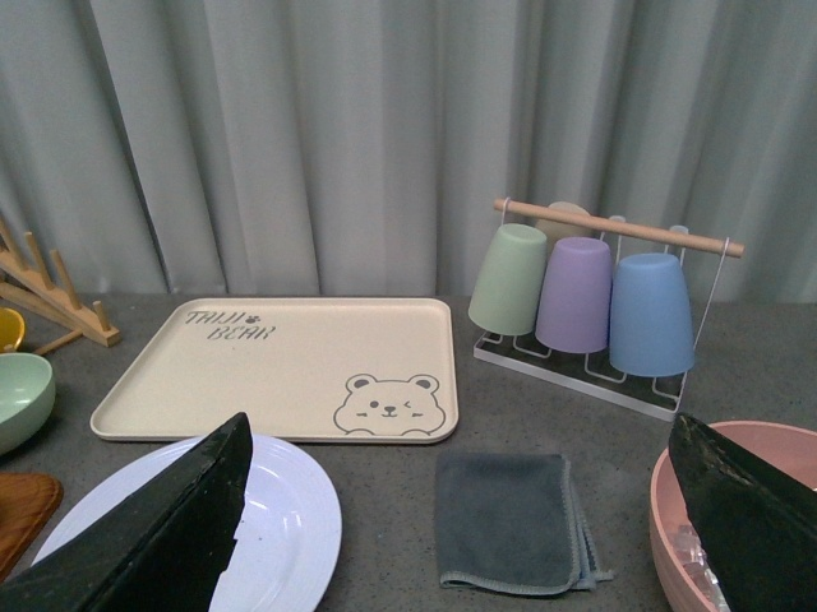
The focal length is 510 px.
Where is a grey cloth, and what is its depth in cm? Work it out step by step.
Position in the image: (512, 529)
Edges: (435, 523), (586, 523)
Span in pixels = 586 - 435 = 151 px
Actual span ≈ 12.2 cm
Distance from the camera = focal length * actual span / span in pixels = 510 * 12.2 / 151 = 41.2 cm
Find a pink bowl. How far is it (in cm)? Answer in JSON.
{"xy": [787, 446], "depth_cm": 37.9}
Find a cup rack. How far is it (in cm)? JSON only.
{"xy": [589, 375], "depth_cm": 57.7}
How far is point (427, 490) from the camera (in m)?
0.451
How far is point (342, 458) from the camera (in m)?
0.486
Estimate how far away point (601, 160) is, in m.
0.674
